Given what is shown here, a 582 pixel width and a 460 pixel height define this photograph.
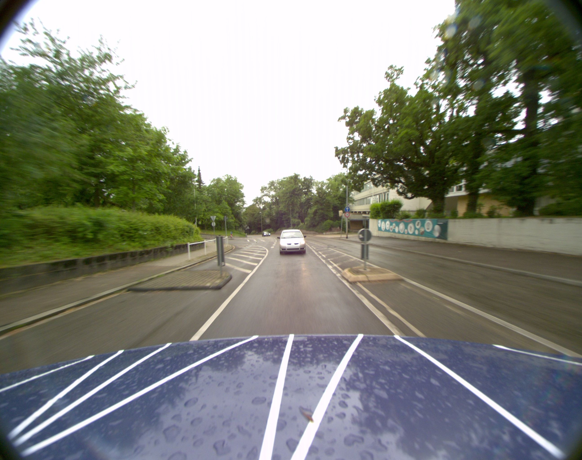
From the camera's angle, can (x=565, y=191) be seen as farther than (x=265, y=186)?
No

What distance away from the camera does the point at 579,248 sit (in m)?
7.37

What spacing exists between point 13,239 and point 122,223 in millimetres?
4070

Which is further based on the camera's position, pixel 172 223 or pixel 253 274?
pixel 172 223

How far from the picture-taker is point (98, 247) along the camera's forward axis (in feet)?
26.3

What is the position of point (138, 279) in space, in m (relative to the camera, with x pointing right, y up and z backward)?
(-5.33, -1.62, -7.08)

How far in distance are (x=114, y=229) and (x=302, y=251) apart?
9640mm

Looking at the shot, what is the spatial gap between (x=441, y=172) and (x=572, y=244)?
889 cm

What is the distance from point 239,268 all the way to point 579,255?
509 inches

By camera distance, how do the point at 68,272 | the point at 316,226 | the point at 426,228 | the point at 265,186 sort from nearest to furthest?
1. the point at 68,272
2. the point at 426,228
3. the point at 316,226
4. the point at 265,186

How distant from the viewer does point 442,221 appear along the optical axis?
47.3ft

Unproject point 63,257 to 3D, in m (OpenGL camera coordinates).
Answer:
(-7.34, -0.82, -6.57)

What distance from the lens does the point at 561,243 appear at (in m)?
7.89

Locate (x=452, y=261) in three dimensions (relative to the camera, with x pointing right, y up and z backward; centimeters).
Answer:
(652, -120, -829)

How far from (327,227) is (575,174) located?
35.0 metres

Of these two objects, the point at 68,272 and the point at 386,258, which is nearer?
the point at 68,272

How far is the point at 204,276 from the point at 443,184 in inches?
682

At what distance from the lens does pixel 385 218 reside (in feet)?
78.3

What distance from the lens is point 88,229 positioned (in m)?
7.35

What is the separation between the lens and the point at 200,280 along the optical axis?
6682 mm

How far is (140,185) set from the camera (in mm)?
11869

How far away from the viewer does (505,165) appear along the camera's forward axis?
992cm

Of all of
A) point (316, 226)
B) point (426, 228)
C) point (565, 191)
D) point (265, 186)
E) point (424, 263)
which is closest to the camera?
point (424, 263)
